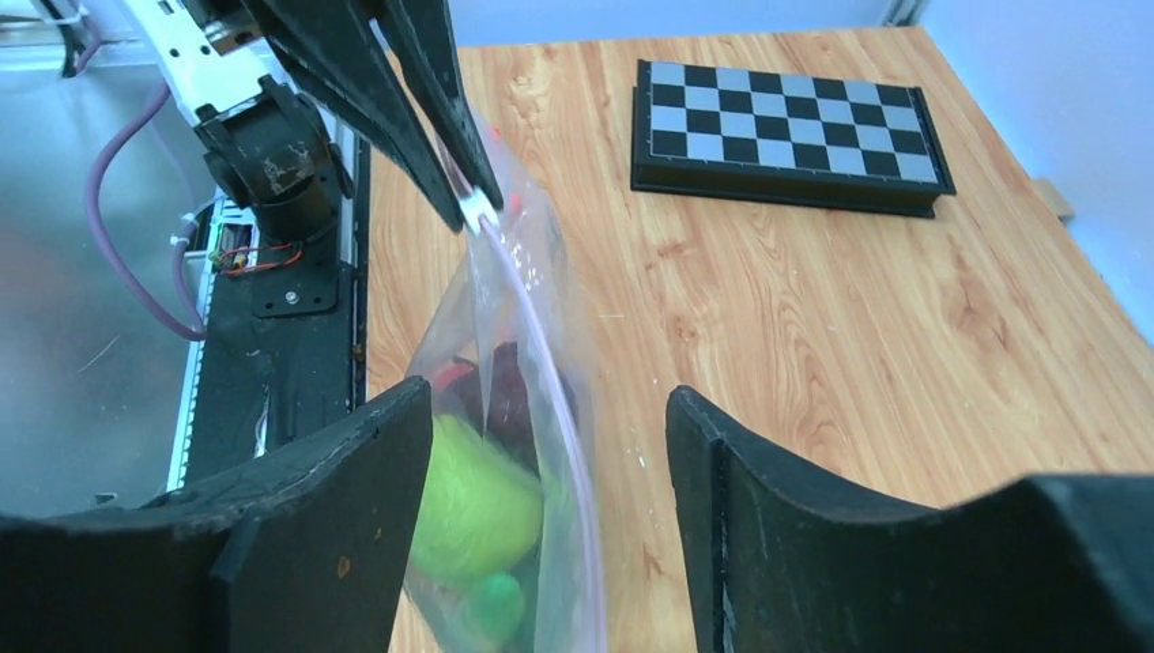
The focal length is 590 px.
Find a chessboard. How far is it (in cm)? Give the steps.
Position in the image: (747, 135)
Edge pixels: (633, 124), (941, 153)
Span in pixels = sqrt((941 - 633)^2 + (153 - 124)^2) = 309 px
Actual span ≈ 31.9 cm
Distance = focal length * actual span / span in pixels = 590 * 31.9 / 309 = 60.9 cm
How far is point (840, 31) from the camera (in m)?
0.75
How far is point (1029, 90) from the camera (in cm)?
64.5
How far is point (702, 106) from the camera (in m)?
0.61
